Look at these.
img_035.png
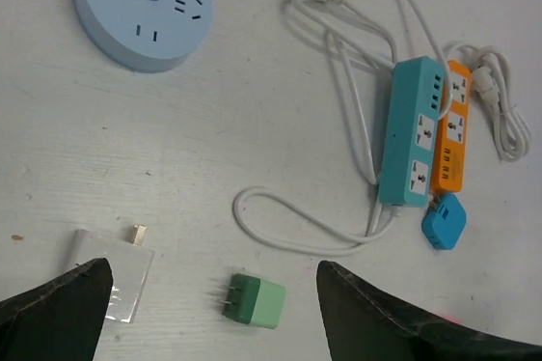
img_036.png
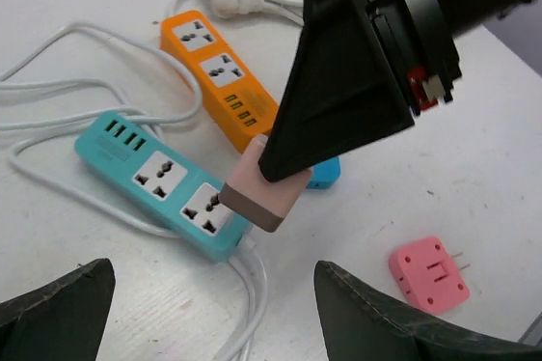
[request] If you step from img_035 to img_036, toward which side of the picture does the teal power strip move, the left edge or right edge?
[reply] left edge
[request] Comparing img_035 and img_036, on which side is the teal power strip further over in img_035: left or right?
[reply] right
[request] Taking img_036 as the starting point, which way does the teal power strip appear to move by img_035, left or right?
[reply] right
